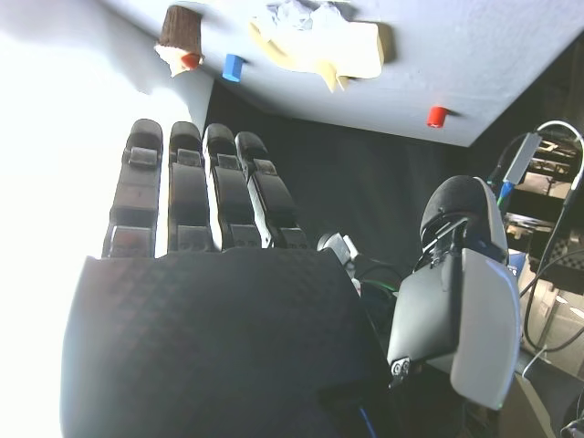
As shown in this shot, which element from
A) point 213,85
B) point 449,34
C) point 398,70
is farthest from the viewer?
point 213,85

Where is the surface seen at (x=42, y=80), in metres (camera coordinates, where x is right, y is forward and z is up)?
(-0.369, 0.401, 0.227)

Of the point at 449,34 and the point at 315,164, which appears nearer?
the point at 449,34

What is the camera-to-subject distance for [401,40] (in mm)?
354

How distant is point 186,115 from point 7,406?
0.624 m

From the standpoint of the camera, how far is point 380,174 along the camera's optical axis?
2.860 feet

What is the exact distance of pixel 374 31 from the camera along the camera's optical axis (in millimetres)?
345

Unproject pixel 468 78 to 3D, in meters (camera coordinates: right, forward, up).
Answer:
(0.253, 0.405, 0.227)

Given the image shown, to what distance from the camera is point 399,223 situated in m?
0.858

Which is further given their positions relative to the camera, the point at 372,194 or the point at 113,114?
the point at 372,194

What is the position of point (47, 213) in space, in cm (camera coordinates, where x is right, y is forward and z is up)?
(-38.8, 44.0, 3.3)

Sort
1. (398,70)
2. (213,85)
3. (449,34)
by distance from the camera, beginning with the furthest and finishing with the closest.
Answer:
1. (213,85)
2. (398,70)
3. (449,34)

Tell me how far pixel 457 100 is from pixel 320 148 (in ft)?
1.448

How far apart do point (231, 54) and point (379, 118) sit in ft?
1.192

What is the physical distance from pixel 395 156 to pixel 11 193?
2.887ft

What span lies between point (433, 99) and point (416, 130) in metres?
0.198

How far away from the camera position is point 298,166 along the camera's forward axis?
87.6 centimetres

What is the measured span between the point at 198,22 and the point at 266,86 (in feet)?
0.866

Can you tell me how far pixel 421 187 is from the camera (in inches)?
34.13

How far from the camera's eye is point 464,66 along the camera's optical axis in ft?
1.241

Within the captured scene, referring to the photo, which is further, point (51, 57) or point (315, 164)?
point (315, 164)

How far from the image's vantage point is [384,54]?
1.310 ft

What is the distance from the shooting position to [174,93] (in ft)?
1.997
